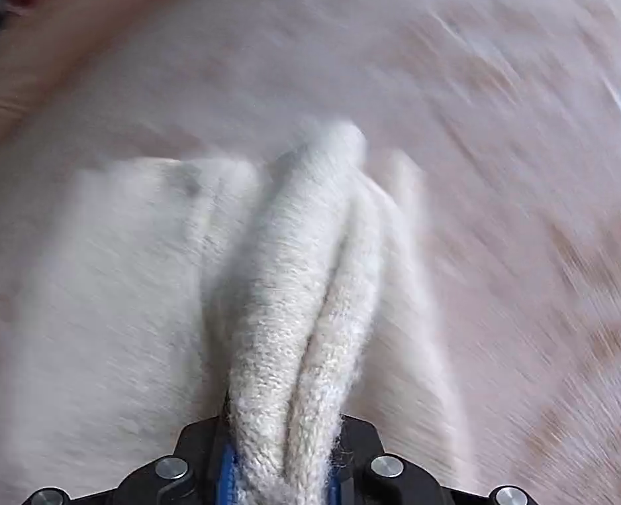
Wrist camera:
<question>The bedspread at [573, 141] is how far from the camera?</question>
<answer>6.8 in from the camera.</answer>
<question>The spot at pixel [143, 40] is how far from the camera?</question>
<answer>22.5 in from the camera.</answer>
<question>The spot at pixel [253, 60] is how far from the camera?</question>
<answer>13.8 in from the camera.</answer>
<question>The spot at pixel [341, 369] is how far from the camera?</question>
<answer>4.0 in from the camera.</answer>
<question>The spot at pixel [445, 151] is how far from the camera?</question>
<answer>8.1 in from the camera.</answer>
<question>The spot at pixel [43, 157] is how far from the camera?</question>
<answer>21.6 in from the camera.</answer>
